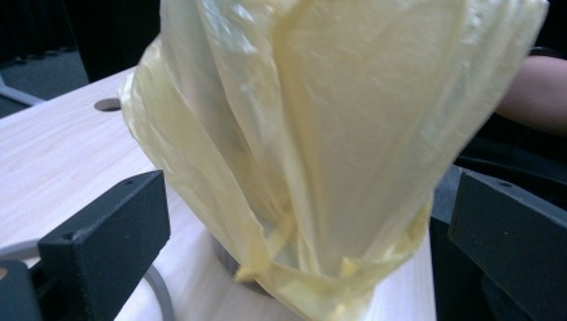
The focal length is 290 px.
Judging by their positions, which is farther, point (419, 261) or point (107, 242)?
point (419, 261)

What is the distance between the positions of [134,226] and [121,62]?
1813 mm

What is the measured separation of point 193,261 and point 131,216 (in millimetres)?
233

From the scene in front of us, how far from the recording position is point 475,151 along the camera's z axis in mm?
470

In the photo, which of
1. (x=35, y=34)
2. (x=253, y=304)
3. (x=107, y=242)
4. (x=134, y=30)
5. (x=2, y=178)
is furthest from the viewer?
(x=35, y=34)

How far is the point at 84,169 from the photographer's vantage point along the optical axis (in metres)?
0.359

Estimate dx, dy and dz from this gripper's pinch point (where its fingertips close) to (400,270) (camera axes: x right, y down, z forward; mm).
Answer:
(113, 108, 190)

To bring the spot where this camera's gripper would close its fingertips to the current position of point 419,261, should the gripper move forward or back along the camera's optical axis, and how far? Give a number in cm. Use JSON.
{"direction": "forward", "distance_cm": 20.2}

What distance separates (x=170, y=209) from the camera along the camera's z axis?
328 millimetres

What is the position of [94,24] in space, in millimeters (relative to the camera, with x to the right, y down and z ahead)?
(-900, -647, 1369)

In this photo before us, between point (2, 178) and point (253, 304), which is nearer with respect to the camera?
point (253, 304)

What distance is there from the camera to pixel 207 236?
1.006 feet

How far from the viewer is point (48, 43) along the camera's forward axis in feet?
7.048

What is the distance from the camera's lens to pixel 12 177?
1.095ft

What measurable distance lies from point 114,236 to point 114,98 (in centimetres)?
52.5

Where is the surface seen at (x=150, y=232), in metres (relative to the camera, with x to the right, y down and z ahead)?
(-0.036, 0.019, 0.078)

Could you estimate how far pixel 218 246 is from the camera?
29.2 centimetres

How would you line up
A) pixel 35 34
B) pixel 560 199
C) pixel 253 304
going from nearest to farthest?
pixel 253 304 < pixel 560 199 < pixel 35 34

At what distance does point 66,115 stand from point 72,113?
0.011 m

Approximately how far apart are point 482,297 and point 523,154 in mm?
286

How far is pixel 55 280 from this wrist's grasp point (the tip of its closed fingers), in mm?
81

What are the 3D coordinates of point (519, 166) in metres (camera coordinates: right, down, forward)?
(0.371, 0.009, 0.452)

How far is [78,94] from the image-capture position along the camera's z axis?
1.631ft

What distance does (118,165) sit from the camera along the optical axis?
0.373 metres

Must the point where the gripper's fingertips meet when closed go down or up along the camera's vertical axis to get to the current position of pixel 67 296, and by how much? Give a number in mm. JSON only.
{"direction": "down", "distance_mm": 18}

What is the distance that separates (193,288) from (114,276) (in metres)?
0.222

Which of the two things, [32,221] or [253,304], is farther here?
[32,221]
